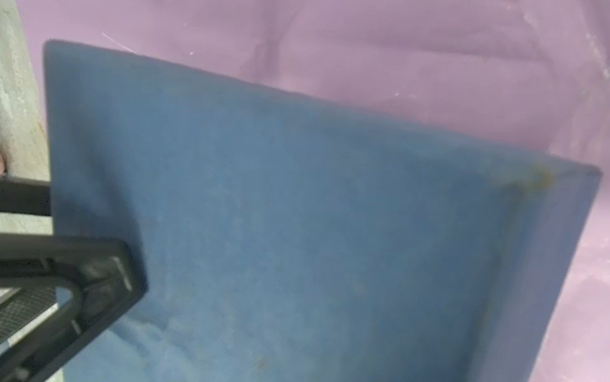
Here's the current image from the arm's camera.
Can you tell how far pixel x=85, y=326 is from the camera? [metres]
0.106 m, roughly.
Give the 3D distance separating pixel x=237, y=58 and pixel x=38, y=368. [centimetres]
Estimated: 14.9 cm.
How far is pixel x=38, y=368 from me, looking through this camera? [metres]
0.103 m or so.
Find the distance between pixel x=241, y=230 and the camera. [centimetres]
That's 8.1 cm.
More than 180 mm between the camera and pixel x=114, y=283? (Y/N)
N
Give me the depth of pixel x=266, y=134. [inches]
3.0 in or so.
